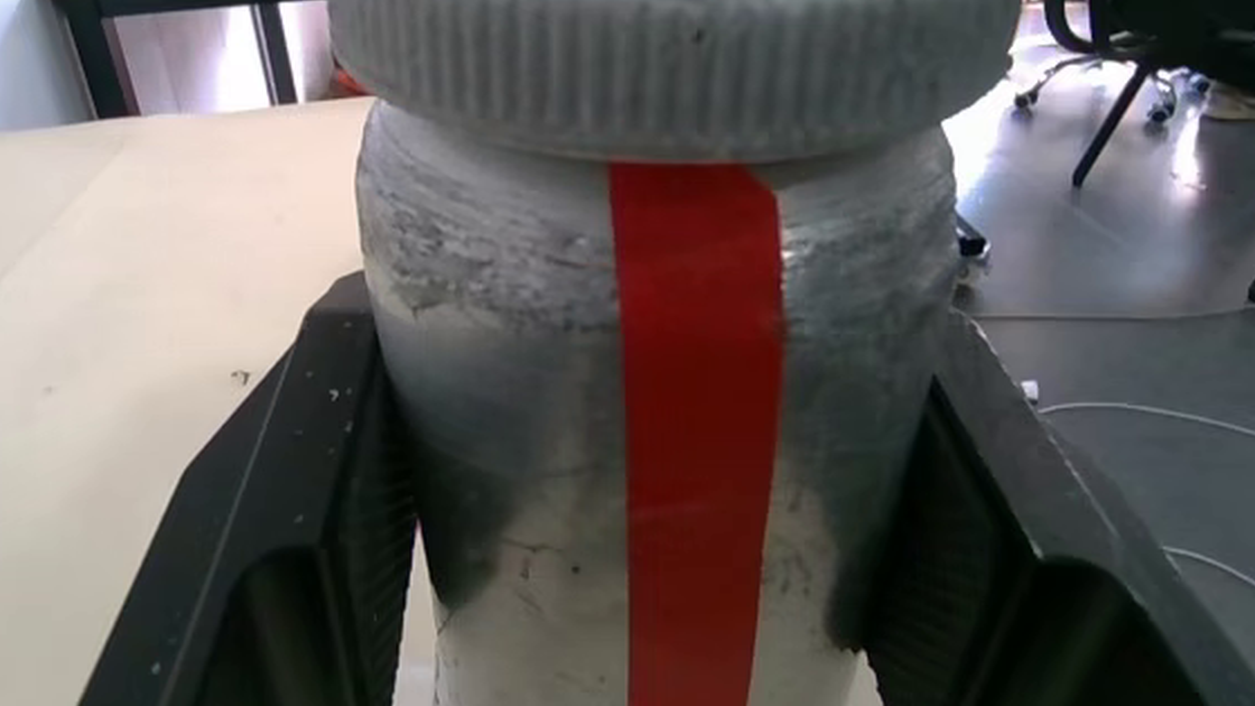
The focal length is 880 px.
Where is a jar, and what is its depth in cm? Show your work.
Location: (666, 426)
Opposite edges: (375, 311), (942, 311)
Size in pixels = 942 - 375 = 567 px
Physical size ≈ 4.1 cm
Distance = focal length * physical size / size in pixels = 880 * 4.1 / 567 = 6.4 cm
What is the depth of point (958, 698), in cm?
6.2
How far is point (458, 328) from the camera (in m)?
0.061
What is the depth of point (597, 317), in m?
0.057
